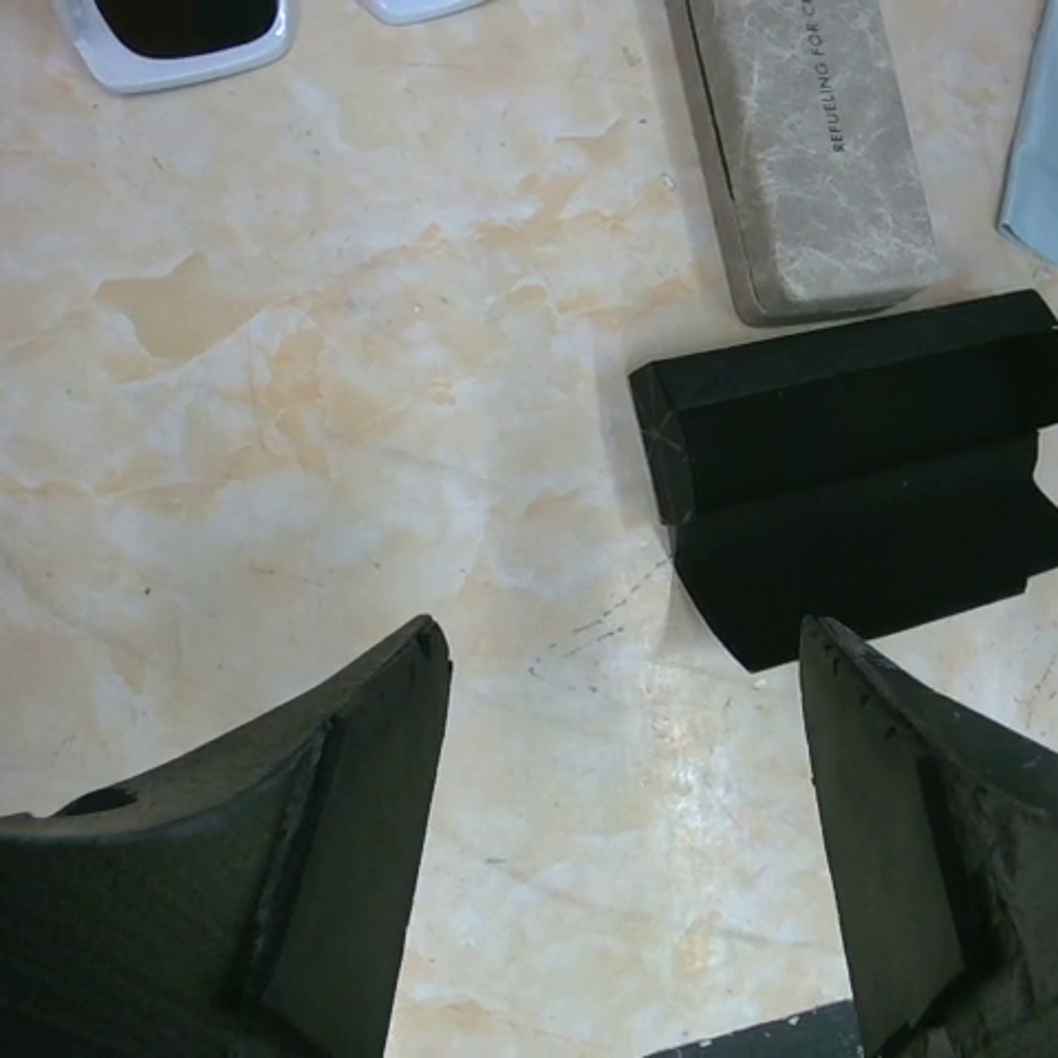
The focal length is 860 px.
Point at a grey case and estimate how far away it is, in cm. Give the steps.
Position in the image: (792, 82)
Endpoints: (707, 170), (906, 124)
Size in pixels = sqrt((906 - 707)^2 + (170 - 124)^2) = 204 px
True size: about 7.1 cm
Distance = focal length * true size / size in pixels = 860 * 7.1 / 204 = 29.9 cm
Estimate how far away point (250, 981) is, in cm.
7.3
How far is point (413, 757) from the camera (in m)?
0.126
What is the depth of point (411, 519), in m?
0.265
